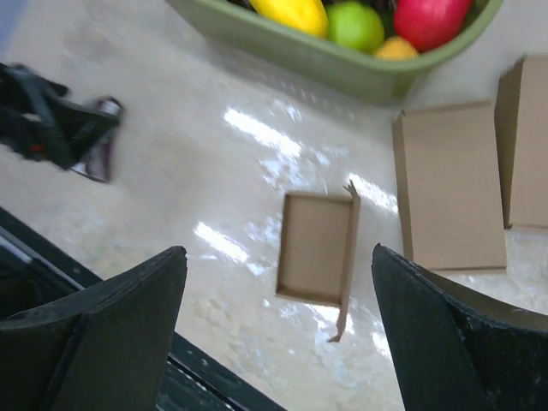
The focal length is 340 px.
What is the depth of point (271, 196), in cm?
45.0
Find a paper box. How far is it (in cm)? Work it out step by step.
Pixel: (522, 100)
Edges: (521, 61), (521, 227)
Apparent size = 227 − 61 = 166 px
Real size ≈ 17.3 cm
Depth = focal length × real size / apparent size = 340 × 17.3 / 166 = 35.4 cm
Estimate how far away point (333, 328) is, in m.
0.431
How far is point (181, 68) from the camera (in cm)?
48.0
